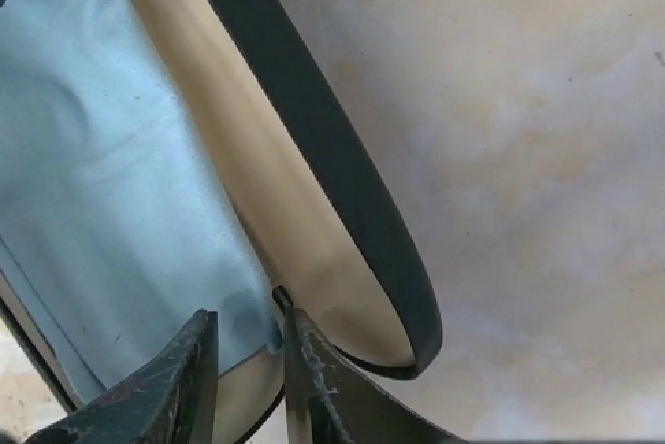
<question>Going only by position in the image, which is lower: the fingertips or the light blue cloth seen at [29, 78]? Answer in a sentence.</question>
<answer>In the image, the fingertips appear lower than the light blue cloth seen at [29, 78].</answer>
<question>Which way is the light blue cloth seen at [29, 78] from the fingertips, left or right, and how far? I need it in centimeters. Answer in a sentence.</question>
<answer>The TCP must translate sideways to align with the light blue cloth, by 5.5 centimeters left.</answer>
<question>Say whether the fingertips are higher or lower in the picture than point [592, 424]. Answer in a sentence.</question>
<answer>The fingertips are higher in the picture.</answer>
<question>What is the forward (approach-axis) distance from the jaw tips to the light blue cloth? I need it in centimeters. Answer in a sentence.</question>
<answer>The fingertips would draw even with the light blue cloth after a forward move of 4.5 centimeters.</answer>
